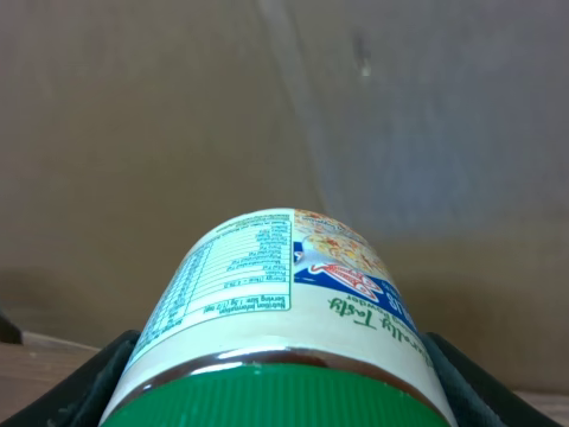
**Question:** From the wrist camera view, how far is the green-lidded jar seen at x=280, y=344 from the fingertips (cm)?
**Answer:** 3.2 centimeters

